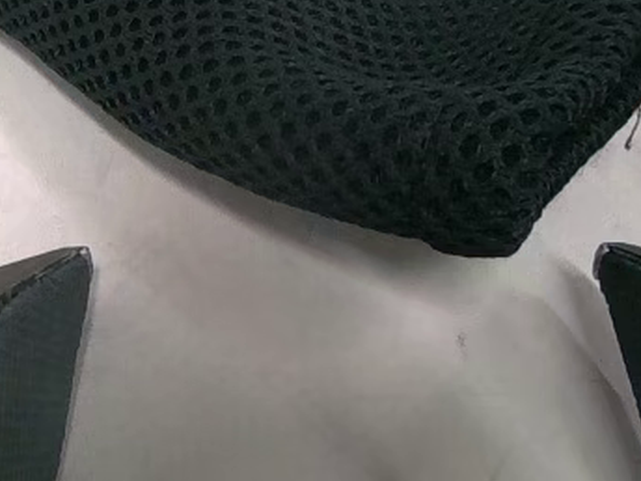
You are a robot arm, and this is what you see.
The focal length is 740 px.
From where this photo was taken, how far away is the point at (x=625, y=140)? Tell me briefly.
Seen from the camera, the point at (x=625, y=140) lies at a depth of 14cm.
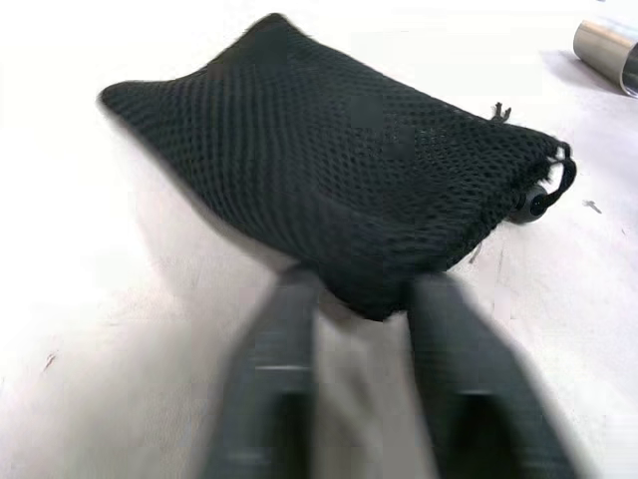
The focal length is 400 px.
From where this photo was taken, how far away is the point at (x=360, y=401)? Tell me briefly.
Seen from the camera, the point at (x=360, y=401) lies at a depth of 9cm.
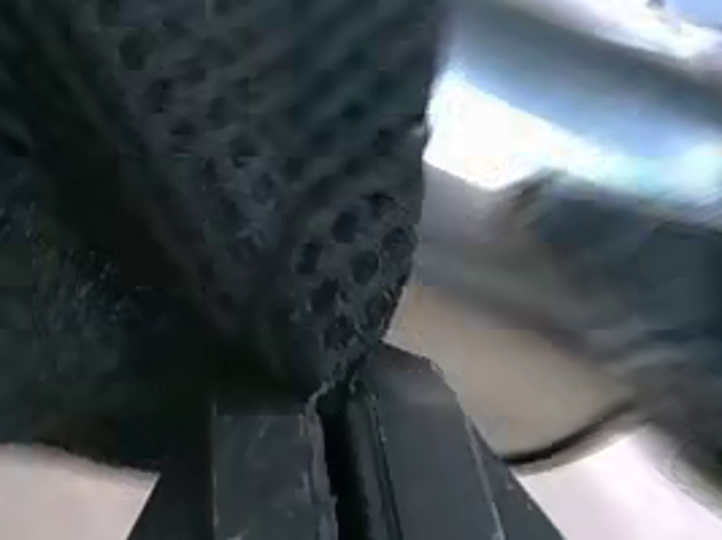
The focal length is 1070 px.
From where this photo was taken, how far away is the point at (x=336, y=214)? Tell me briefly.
Seen from the camera, the point at (x=336, y=214) lies at a depth of 8cm.
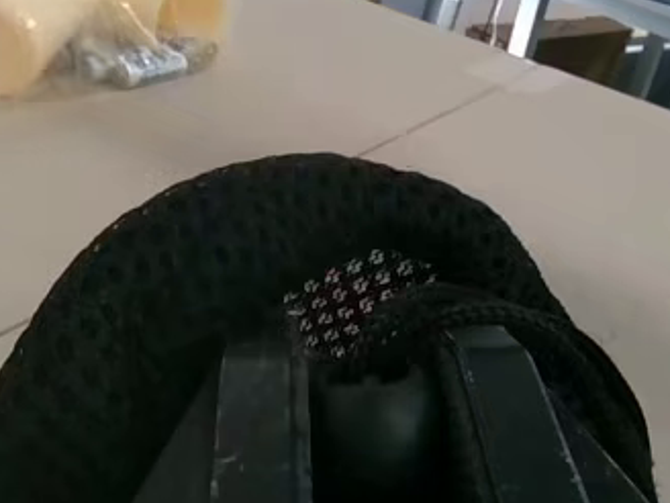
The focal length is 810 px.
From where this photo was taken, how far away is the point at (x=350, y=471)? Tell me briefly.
Seen from the camera, the point at (x=350, y=471) lies at a depth of 7cm.
